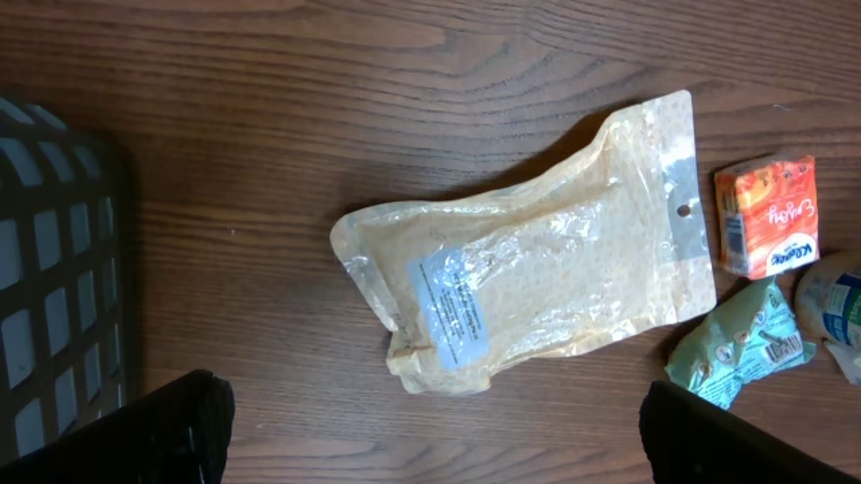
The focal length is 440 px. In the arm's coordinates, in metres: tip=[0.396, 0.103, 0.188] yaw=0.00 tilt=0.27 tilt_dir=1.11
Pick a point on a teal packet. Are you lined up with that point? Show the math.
Teal packet: at (745, 344)
Spot straight below the gripper: (396, 241)
Error right in the picture ≈ 0.233 m
Error up in the picture ≈ -0.074 m
Picture right, in the arm's axes = (cos(yaw), sin(yaw)) = (cos(0.00), sin(0.00)) = (1.000, 0.000)
Picture up, in the arm's axes = (-sin(yaw), cos(yaw)) = (0.000, 1.000)
Move = error right * picture right + error up * picture up = 0.233 * (1.000, 0.000) + (-0.074) * (0.000, 1.000) = (0.233, -0.074) m
New position = tip + move = (0.396, 0.103) + (0.233, -0.074) = (0.629, 0.029) m
Length of the move = sqrt(0.233^2 + (-0.074)^2) = 0.244 m
Lined up (within 0.02 m)? 0.244 >= 0.02, so no
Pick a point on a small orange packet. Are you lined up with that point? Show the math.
Small orange packet: at (767, 186)
Spot straight below the gripper: (396, 241)
Error right in the picture ≈ 0.237 m
Error up in the picture ≈ 0.032 m
Picture right, in the arm's axes = (cos(yaw), sin(yaw)) = (cos(0.00), sin(0.00)) = (1.000, 0.000)
Picture up, in the arm's axes = (-sin(yaw), cos(yaw)) = (0.000, 1.000)
Move = error right * picture right + error up * picture up = 0.237 * (1.000, 0.000) + 0.032 * (0.000, 1.000) = (0.237, 0.032) m
New position = tip + move = (0.396, 0.103) + (0.237, 0.032) = (0.633, 0.135) m
Length of the move = sqrt(0.237^2 + 0.032^2) = 0.239 m
Lined up (within 0.02 m)? 0.239 >= 0.02, so no
